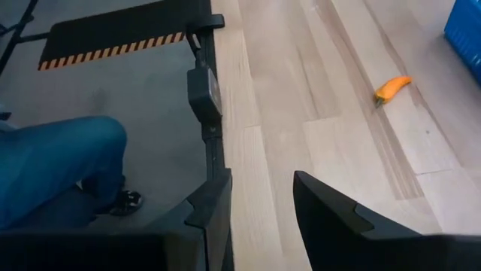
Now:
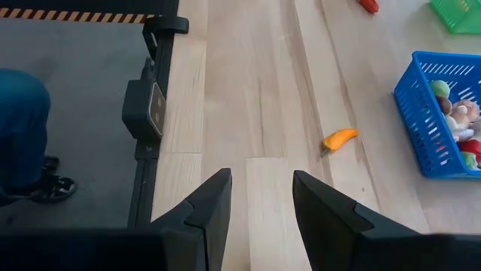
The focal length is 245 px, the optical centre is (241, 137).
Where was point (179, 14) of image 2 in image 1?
[213, 12]
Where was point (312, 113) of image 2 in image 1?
[358, 70]
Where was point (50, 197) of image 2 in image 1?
[124, 211]
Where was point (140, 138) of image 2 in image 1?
[203, 121]
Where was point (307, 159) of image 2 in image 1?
[362, 113]
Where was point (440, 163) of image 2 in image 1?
out of view
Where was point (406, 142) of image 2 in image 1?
[468, 78]
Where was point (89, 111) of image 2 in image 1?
[142, 130]
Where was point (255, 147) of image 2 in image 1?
[308, 111]
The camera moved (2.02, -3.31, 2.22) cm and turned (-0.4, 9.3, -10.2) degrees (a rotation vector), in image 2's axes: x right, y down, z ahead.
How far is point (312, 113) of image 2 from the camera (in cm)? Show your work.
Same point in image 1: (358, 70)
Lens distortion: small
Without the rotation = (358, 70) rotated by (0.4, -9.3, 10.2) degrees = (322, 90)
Parallax in y = 90 - 113 = -23 px
Pixels from centre = 90 - 137 = -47 px
Depth = (focal length · move down - pixels from centre · move ahead) / parallax = (245 · (-3.31) - (-47) · 2.22) / (-23) = (-810.95 - (-104.34)) / (-23) = -706.61 / (-23) = 30.7 cm
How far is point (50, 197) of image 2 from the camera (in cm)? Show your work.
Same point in image 1: (124, 211)
Lens distortion: small
Without the rotation = (124, 211) rotated by (0.4, -9.3, 10.2) degrees = (58, 189)
Parallax in x = 58 - 50 = 8 px, too small to triangulate
Depth ≈ 95.9 cm
